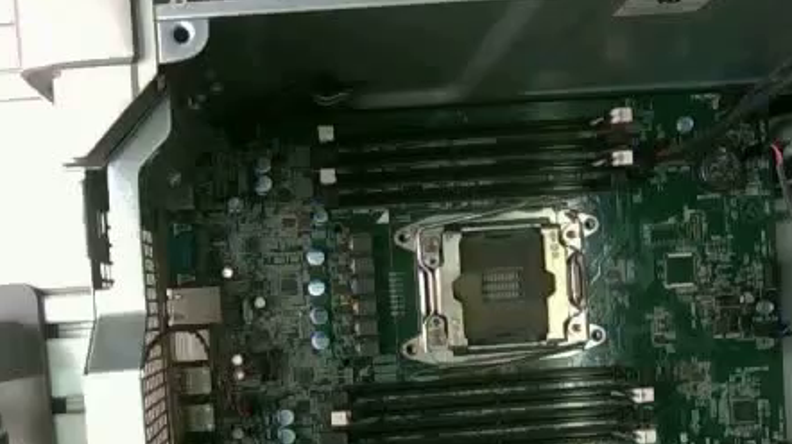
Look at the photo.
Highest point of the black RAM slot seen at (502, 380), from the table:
17 millimeters
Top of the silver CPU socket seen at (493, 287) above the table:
20 millimeters
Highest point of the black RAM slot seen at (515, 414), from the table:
17 millimeters
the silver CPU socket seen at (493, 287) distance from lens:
352 millimeters
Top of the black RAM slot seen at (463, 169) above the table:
21 millimeters
